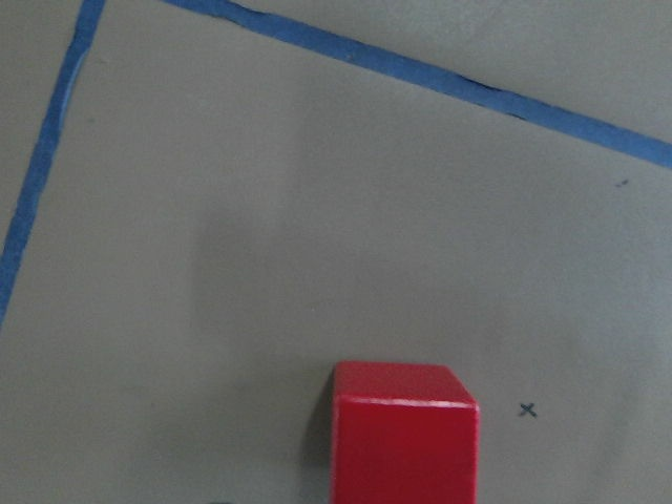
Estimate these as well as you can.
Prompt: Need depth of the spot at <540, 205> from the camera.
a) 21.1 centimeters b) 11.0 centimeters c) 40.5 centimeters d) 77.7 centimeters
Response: a

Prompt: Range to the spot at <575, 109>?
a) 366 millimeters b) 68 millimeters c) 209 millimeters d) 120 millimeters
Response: c

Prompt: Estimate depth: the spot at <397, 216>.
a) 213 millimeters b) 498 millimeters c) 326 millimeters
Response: a

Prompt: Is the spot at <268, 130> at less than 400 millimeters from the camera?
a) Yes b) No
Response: a

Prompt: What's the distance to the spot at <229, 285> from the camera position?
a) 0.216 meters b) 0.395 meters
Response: a

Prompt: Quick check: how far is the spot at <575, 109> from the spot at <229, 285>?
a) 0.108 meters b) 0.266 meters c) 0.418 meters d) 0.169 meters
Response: d

